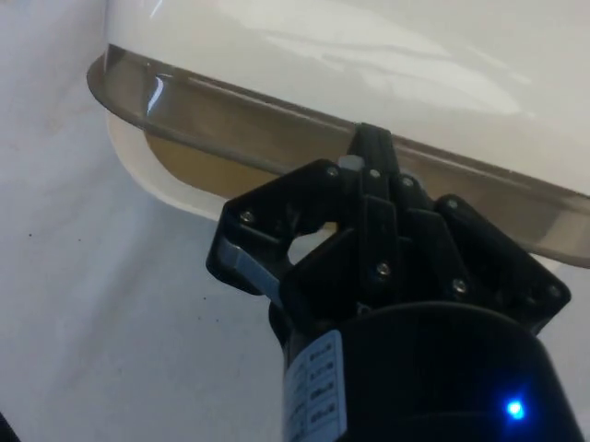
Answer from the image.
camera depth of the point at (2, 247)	587 millimeters.
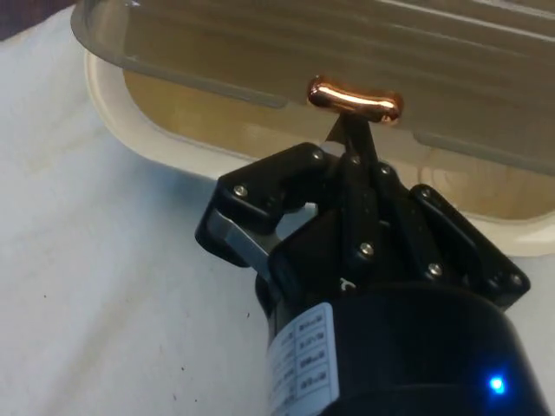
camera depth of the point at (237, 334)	463 millimeters.
